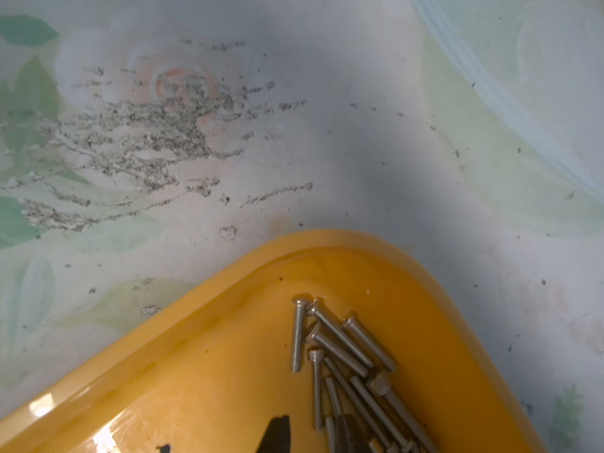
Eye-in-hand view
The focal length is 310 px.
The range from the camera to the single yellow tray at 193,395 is 13.9cm.
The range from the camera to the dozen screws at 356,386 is 15.2cm.
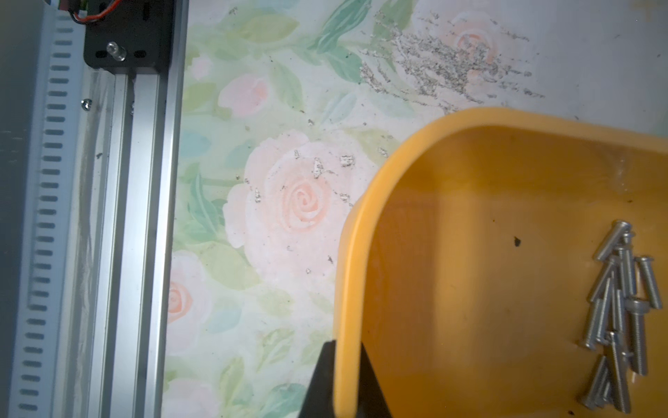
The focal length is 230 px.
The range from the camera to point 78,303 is 20.5cm.
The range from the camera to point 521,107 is 18.8cm.
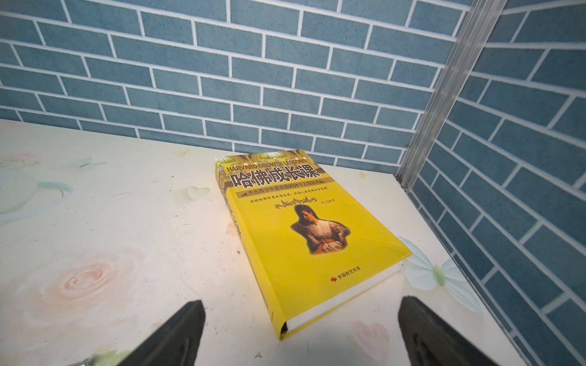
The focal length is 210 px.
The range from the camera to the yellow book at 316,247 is 23.1cm.
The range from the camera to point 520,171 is 28.9cm.
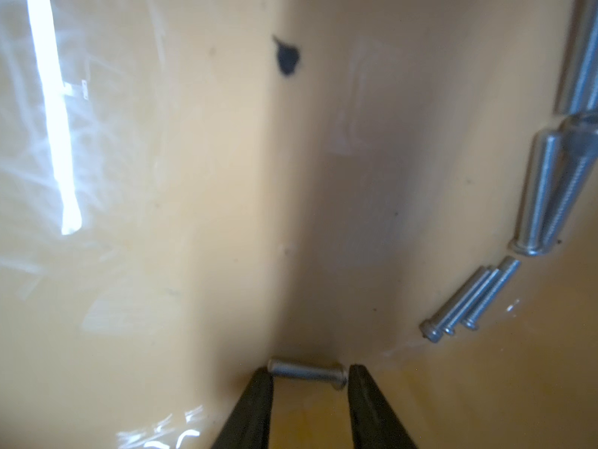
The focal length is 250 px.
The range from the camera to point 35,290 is 6.3cm.
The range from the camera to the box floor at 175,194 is 6.1cm.
